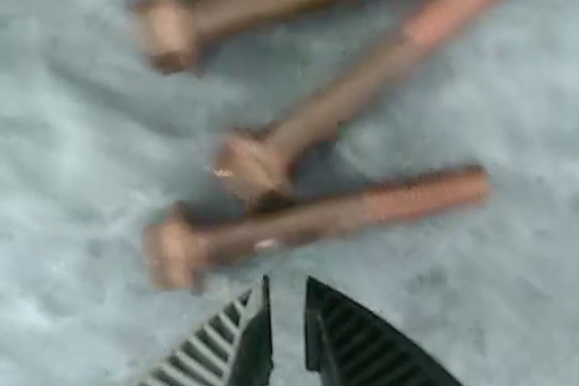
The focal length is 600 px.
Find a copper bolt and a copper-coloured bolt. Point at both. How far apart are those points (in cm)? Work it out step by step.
Copper bolt: at (182, 250), depth ≈ 11.8 cm
Copper-coloured bolt: at (179, 20), depth ≈ 10.9 cm
Gap in the image plane ≈ 4.2 cm
Depth gap = 11.8 - 10.9 = 0.9 cm
Straight-line distance = √(gap in the image plane² + depth gap²) = √(4.2² + 0.9²) = 4.3 cm
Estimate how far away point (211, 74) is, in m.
0.118
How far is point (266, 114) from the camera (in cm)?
12.0
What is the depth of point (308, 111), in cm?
11.4
